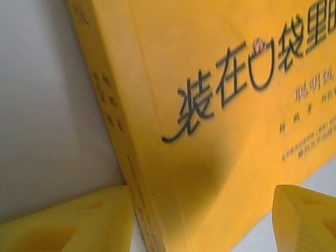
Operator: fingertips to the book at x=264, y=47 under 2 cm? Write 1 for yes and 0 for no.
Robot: 0
